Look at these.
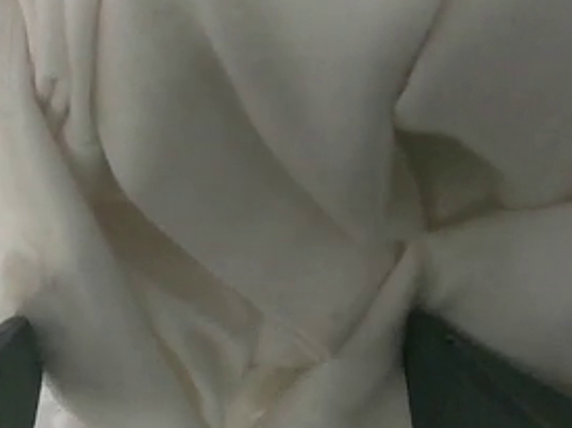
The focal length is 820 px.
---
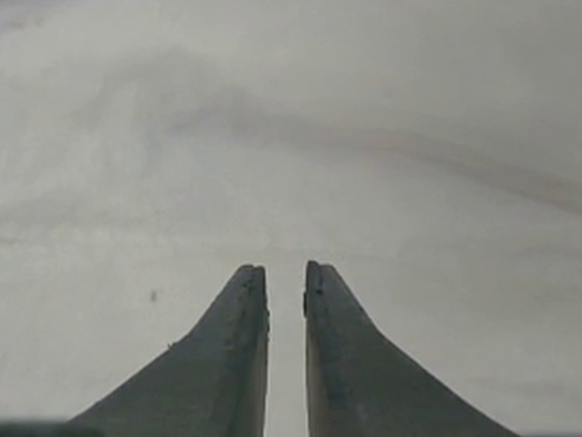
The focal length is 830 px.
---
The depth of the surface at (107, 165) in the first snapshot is 124 mm.
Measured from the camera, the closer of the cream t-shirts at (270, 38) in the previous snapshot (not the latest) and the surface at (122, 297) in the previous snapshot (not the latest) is the cream t-shirts at (270, 38) in the previous snapshot (not the latest).
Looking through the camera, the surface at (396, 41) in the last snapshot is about 284 mm away.
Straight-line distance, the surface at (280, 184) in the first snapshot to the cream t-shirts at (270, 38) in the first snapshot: 26 mm.
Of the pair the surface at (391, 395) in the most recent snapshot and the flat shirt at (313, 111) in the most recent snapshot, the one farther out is the flat shirt at (313, 111) in the most recent snapshot.
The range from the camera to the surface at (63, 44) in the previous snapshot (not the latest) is 114 mm.
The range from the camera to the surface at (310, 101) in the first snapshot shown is 105 mm.
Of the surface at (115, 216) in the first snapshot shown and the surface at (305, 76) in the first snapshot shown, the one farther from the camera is the surface at (115, 216) in the first snapshot shown.
